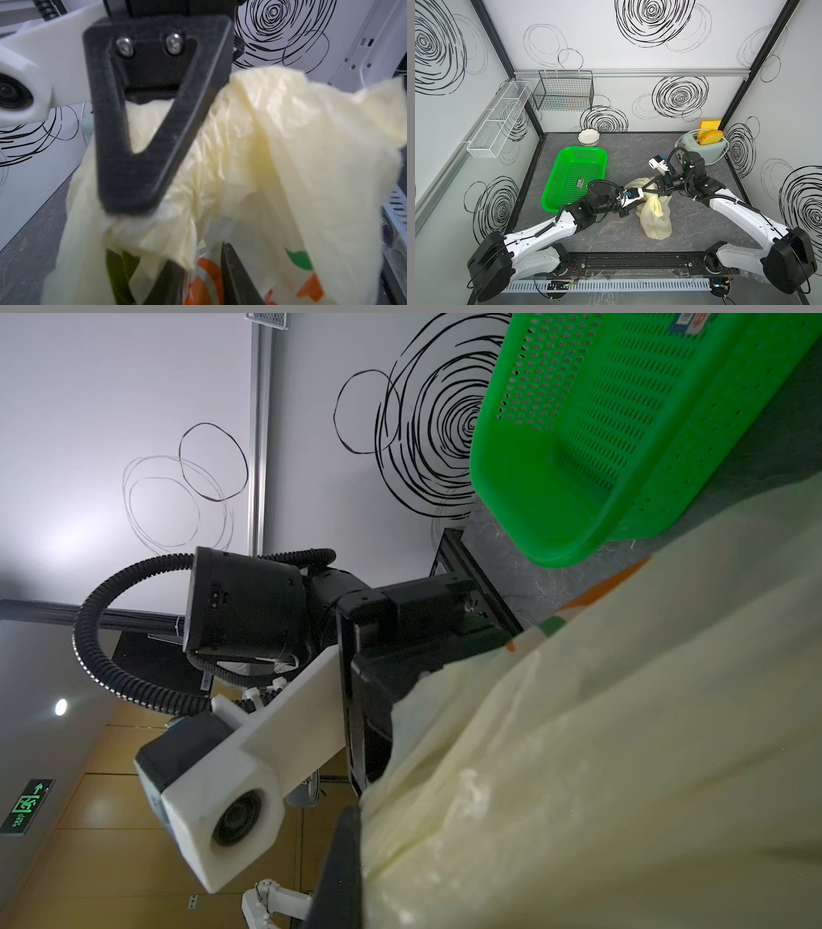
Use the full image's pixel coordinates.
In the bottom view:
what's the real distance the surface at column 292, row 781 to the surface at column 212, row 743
3.6 centimetres
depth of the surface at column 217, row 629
16.8 centimetres
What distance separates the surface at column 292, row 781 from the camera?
13.6 centimetres
